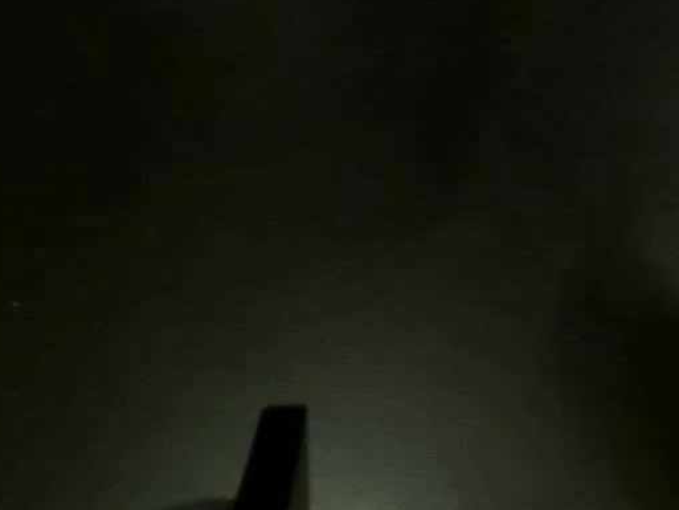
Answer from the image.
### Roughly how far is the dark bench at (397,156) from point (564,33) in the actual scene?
5.6 cm

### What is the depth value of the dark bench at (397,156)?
27.7 cm

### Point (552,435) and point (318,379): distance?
7.2 cm

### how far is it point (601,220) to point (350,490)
11.3 cm

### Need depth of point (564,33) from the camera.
26.2 cm

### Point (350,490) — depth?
29.9 cm

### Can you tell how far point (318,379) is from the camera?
29.4 cm

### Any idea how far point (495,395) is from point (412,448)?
3.1 cm

